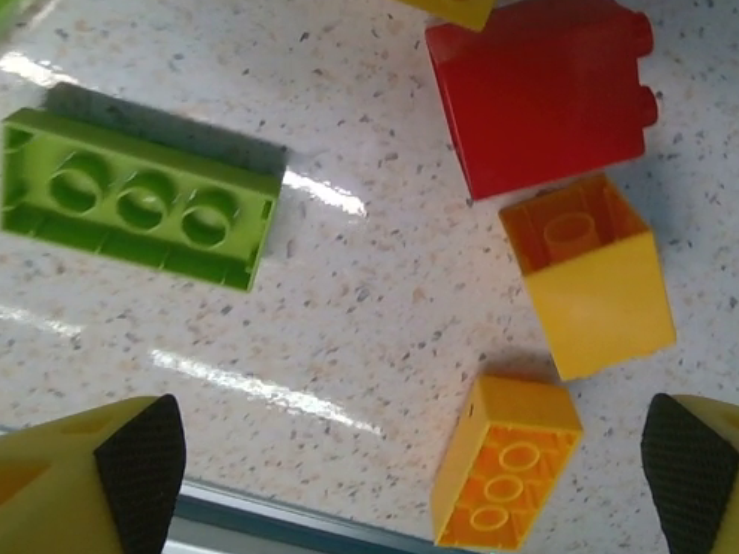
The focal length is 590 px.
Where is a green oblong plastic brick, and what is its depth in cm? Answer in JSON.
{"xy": [142, 198], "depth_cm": 14.7}
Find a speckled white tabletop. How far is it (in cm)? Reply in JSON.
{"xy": [373, 320], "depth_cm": 18.1}
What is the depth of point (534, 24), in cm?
11.8
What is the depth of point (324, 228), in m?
0.16
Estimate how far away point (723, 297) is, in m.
0.18
